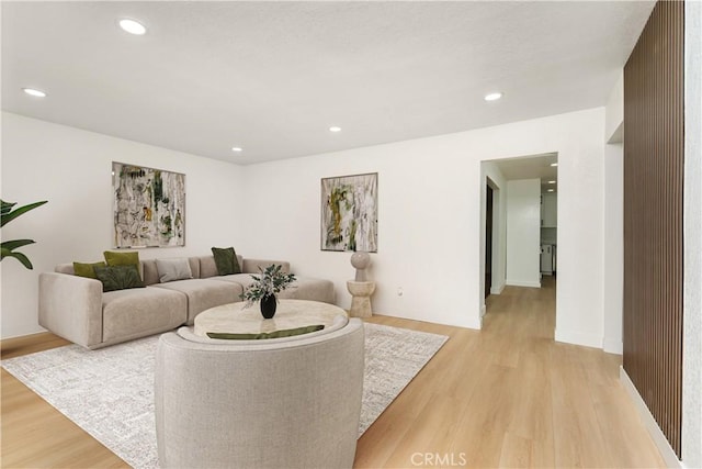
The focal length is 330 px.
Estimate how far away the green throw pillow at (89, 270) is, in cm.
363.9
